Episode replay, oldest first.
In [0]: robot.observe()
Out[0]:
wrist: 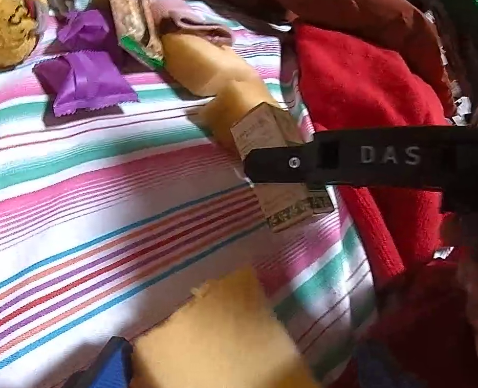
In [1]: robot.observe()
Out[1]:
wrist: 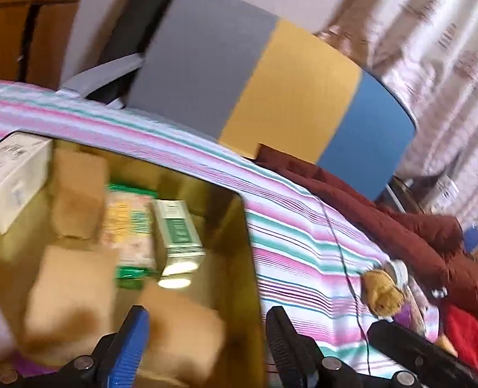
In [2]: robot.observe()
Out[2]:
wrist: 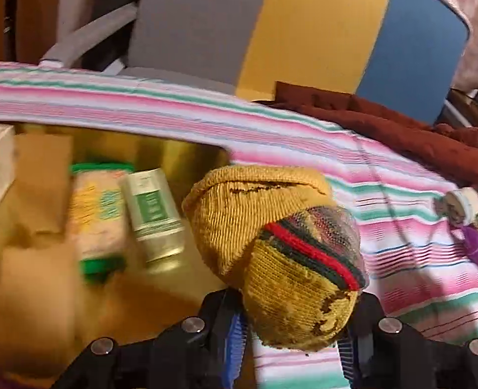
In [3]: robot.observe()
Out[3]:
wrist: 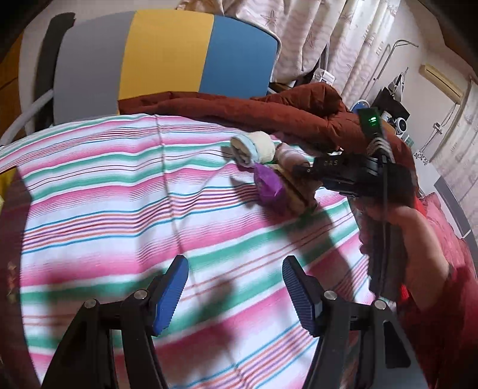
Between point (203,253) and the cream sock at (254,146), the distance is 16.5 cm.
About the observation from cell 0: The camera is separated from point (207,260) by 16.6 cm.
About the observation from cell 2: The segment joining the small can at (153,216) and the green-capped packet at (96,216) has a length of 4.8 cm.
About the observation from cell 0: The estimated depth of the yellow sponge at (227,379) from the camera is 9.9 cm.
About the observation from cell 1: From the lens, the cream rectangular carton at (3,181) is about 15.0 cm away.
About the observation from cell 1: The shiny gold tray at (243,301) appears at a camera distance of 20.5 cm.
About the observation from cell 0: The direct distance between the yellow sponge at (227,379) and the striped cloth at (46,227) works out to 10.6 cm.
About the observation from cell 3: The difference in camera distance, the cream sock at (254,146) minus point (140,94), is -36.8 cm.
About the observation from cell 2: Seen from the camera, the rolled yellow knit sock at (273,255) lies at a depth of 8.5 cm.
